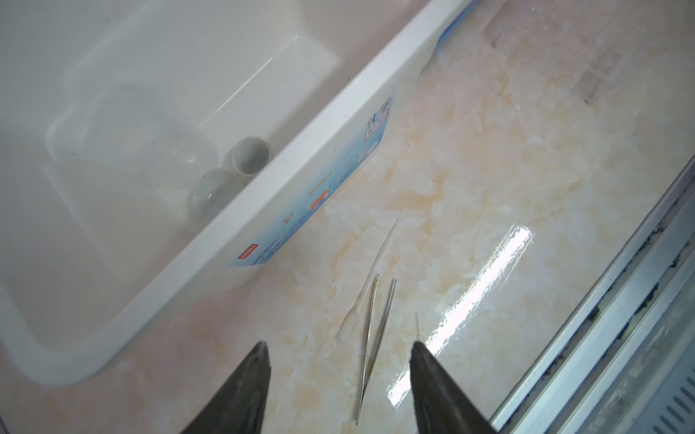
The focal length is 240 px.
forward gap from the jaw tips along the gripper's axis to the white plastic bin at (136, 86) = 20.8 cm
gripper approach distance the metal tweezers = 10.2 cm
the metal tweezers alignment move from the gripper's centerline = right by 3.3 cm; down by 16.1 cm
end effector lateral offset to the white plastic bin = left by 19.5 cm
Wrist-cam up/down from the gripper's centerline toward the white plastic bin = up
